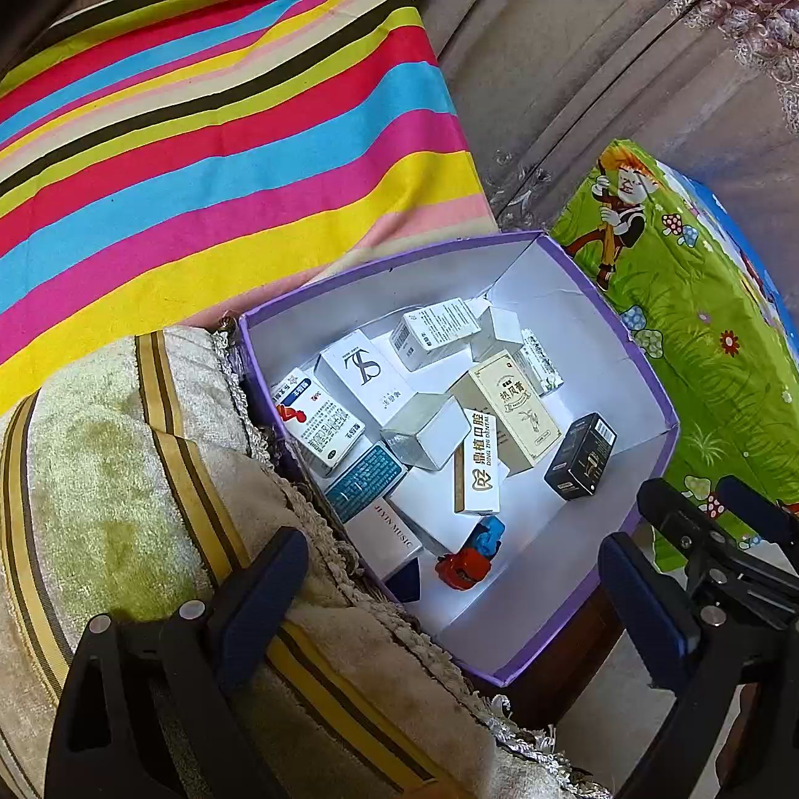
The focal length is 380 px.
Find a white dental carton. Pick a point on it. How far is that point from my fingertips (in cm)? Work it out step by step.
Where the fingertips would meet: at (450, 523), depth ≈ 13.1 cm
White dental carton: at (480, 461), depth ≈ 27.6 cm
Ahead = object depth − fingertip depth = 27.6 − 13.1 = 14.5 cm
Right of the fingertips ≈ 2.1 cm
Down from the fingertips ≈ -0.8 cm
Total distance = √(ahead² + right² + down²) = √(14.5² + 2.1² + (-0.8)²) = 14.7 cm
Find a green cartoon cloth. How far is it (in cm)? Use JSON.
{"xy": [705, 307], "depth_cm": 44.7}
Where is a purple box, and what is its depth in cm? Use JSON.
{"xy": [582, 289], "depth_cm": 33.4}
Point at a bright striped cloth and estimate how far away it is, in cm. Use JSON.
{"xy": [182, 154], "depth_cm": 18.2}
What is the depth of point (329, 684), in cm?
7.4
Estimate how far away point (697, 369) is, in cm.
49.9
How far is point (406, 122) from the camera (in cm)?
21.5
